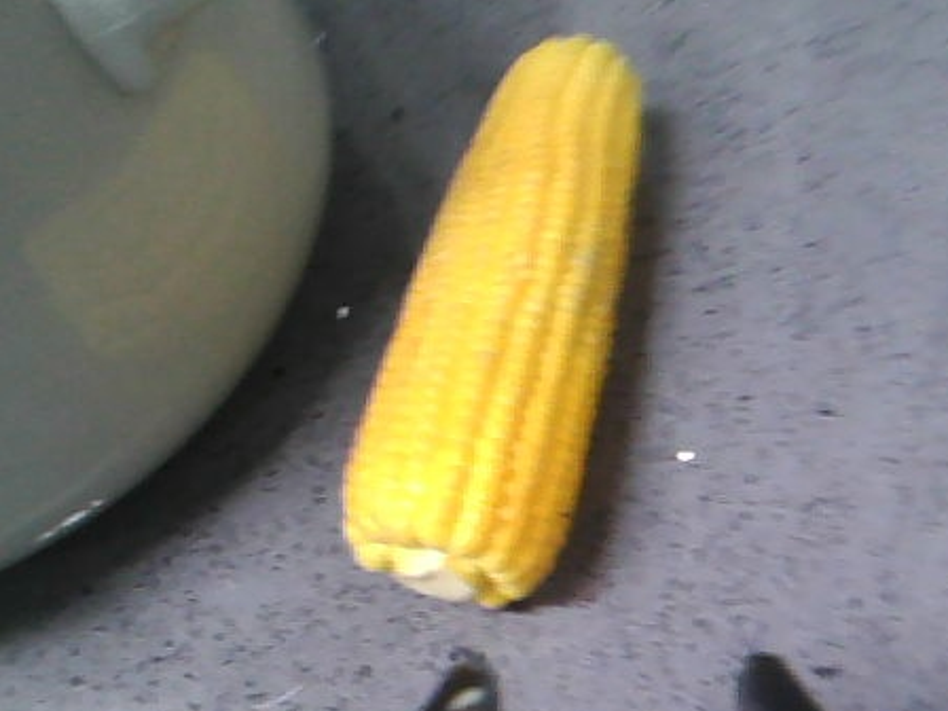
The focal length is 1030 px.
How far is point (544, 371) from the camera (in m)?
0.23
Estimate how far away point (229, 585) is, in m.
0.26
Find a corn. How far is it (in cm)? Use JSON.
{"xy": [464, 472], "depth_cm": 21.4}
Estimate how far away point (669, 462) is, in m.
0.26
